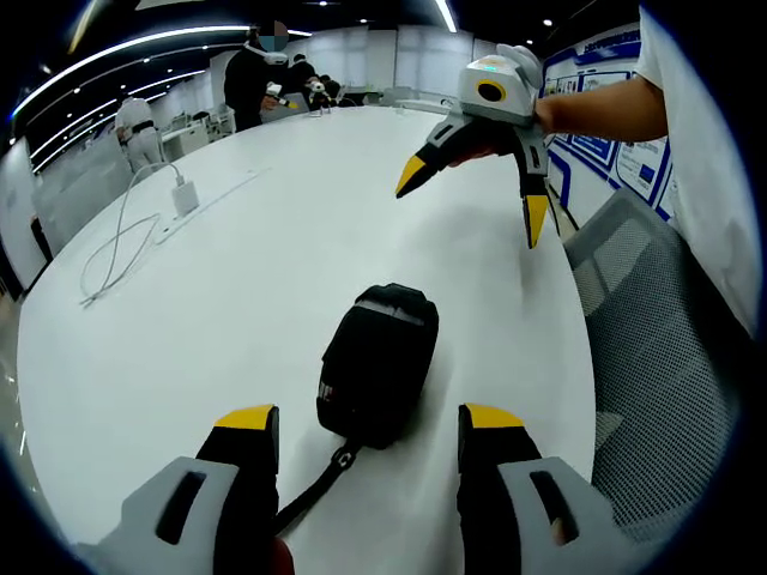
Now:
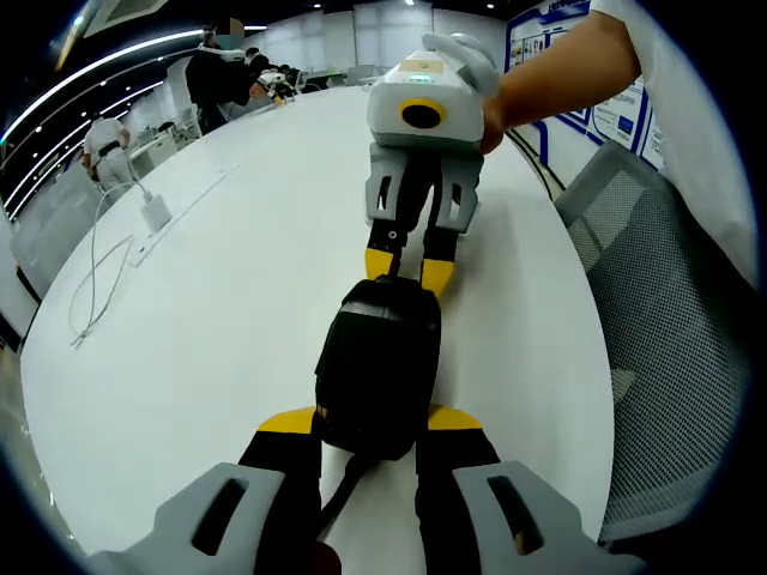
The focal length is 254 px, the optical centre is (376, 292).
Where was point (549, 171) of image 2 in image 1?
[567, 215]
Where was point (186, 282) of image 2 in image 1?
[208, 264]
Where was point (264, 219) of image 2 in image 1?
[290, 220]
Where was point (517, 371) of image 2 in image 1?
[504, 389]
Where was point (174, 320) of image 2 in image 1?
[191, 296]
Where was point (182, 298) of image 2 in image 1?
[202, 278]
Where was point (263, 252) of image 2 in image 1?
[285, 249]
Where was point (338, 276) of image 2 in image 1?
[352, 281]
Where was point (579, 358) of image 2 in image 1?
[567, 386]
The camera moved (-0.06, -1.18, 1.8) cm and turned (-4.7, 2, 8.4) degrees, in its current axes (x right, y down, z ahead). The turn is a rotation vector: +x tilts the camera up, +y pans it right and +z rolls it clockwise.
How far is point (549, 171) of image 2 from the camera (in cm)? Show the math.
In image 1: (567, 215)
Lens distortion: too large to triangulate
Depth: about 224.1 cm
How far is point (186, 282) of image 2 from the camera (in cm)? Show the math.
In image 1: (208, 264)
Lens distortion: too large to triangulate
Depth: about 22.1 cm
